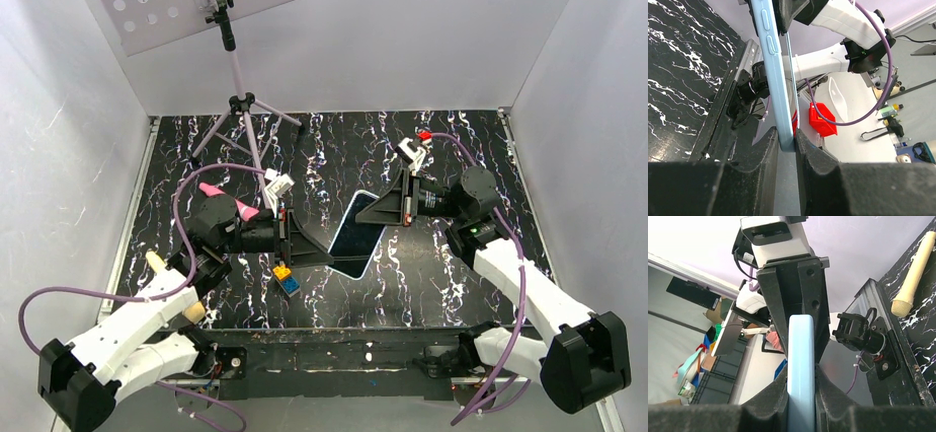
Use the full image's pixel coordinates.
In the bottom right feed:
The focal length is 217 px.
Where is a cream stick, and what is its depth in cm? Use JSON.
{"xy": [913, 273], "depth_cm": 54.3}
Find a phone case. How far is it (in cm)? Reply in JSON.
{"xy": [801, 385], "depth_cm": 9.4}
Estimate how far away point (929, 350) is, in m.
0.454
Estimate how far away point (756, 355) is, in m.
2.848
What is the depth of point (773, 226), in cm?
18.9
